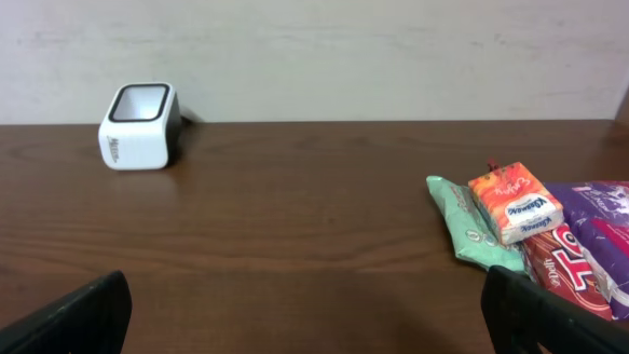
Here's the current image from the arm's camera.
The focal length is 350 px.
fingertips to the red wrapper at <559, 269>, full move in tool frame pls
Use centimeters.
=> 20.7 cm right, 11.4 cm down, 15.2 cm forward
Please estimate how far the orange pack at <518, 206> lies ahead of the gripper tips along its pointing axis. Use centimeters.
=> ~20.0 cm
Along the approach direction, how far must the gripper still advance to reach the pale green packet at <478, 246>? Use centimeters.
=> ~18.6 cm
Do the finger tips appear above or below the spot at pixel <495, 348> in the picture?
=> Above
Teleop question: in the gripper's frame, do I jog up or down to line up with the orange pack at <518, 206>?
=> Down
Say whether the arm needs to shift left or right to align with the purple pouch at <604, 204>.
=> Right
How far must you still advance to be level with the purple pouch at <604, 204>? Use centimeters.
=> ~20.5 cm
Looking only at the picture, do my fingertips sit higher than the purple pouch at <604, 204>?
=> No
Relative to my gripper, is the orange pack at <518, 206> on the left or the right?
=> Right
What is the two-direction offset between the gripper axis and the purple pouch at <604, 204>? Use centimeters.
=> 27.4 cm right, 8.4 cm down
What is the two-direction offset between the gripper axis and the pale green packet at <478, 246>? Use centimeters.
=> 15.7 cm right, 11.7 cm down
